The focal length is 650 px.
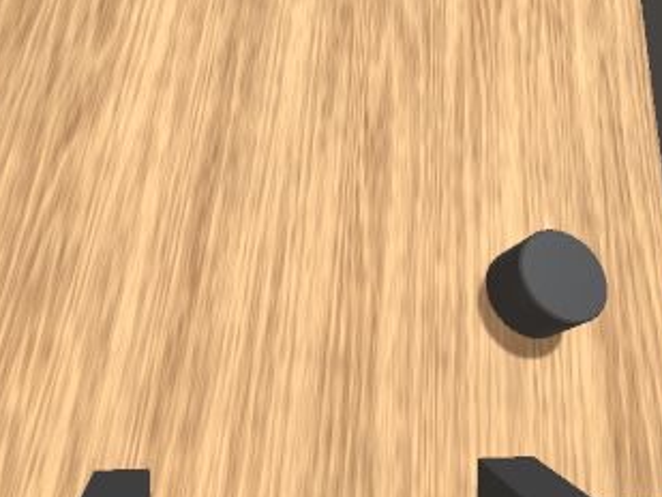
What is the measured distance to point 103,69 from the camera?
9.31 inches

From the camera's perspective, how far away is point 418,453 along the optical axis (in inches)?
8.85

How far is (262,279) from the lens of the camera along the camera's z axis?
0.228 m

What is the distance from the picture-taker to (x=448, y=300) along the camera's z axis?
255mm

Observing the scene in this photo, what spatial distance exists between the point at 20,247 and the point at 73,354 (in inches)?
1.58

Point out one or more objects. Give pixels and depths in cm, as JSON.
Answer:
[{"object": "cylinder", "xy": [547, 285], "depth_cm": 24.9}]

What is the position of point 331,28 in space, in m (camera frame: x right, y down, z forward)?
(-0.002, -0.093, 0.289)

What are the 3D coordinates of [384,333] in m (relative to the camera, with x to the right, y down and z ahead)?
(0.018, 0.031, 0.239)

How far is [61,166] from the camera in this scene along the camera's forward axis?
0.214 meters

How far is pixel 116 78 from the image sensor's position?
23.7 cm

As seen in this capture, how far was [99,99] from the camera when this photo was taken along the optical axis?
23.1 cm

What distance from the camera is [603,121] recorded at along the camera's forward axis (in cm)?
33.0
